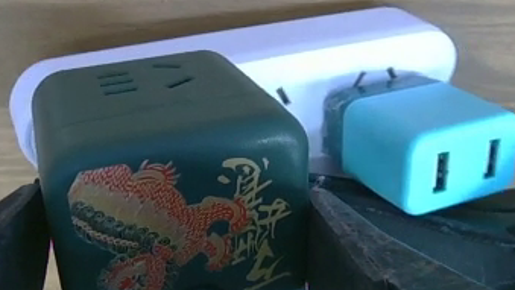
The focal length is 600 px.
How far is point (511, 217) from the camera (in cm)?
17.7
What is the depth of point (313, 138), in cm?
20.2
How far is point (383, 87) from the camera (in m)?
0.197
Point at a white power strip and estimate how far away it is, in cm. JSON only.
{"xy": [300, 59], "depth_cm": 19.2}
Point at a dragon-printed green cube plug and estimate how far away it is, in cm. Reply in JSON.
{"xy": [175, 166], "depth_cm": 11.5}
